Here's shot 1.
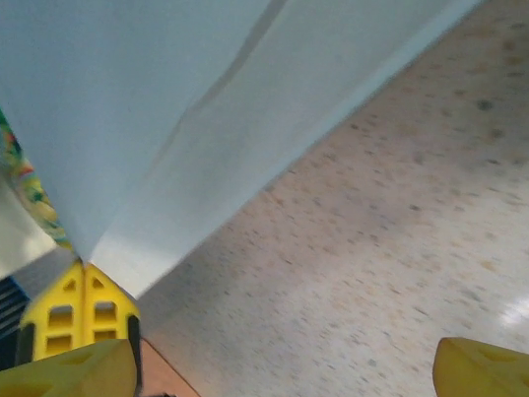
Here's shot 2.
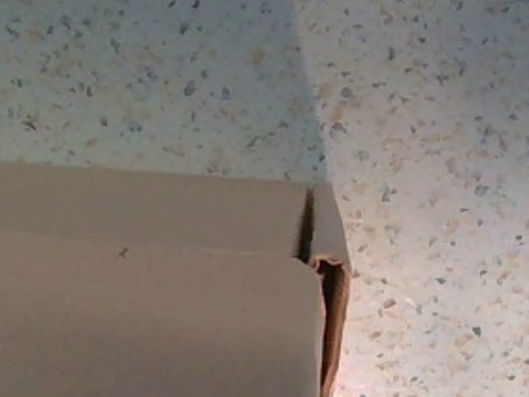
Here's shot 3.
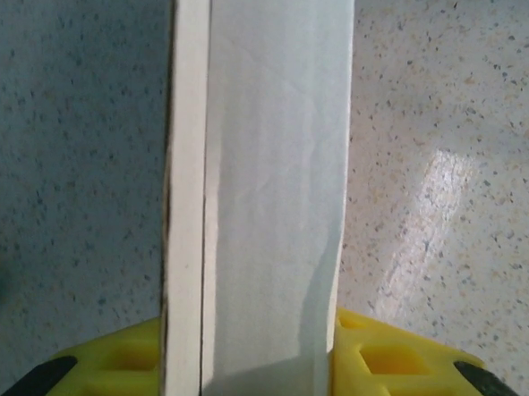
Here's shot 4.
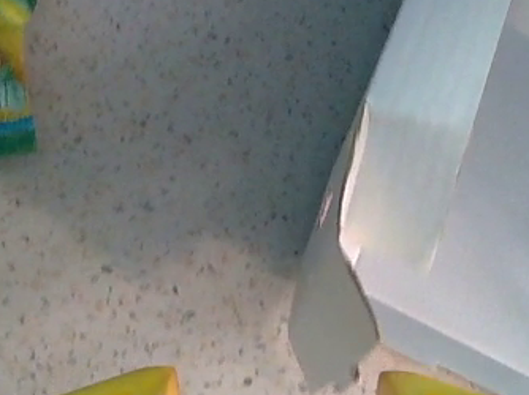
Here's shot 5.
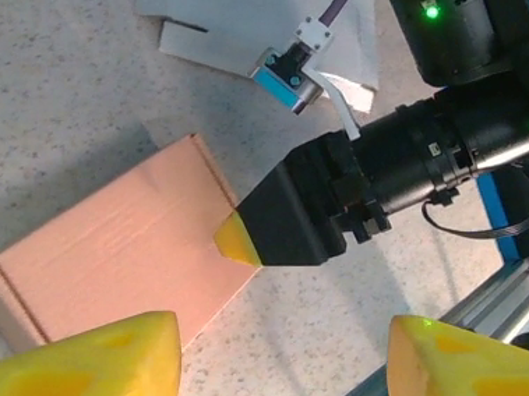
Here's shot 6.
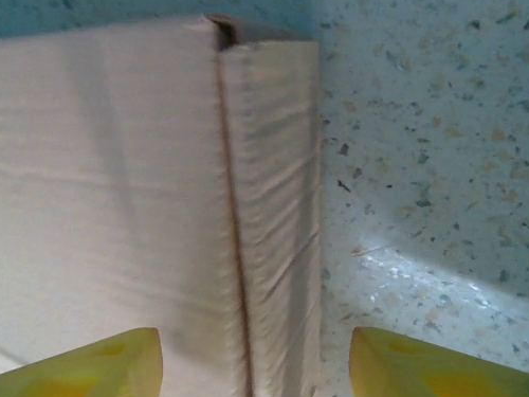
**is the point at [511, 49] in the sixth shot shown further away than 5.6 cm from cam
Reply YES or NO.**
YES

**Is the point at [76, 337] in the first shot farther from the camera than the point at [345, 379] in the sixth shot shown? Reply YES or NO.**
YES

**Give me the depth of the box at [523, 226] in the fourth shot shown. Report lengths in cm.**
32.1 cm

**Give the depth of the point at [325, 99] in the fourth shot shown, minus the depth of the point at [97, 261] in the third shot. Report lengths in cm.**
11.3 cm

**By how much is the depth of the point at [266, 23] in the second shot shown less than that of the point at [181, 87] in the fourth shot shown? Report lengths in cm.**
8.7 cm

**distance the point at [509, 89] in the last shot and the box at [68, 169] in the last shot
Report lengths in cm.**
10.2 cm

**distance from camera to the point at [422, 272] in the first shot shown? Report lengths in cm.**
16.2 cm

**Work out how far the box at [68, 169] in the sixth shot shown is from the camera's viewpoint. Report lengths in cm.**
9.8 cm

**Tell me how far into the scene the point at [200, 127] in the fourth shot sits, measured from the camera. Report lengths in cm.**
28.4 cm

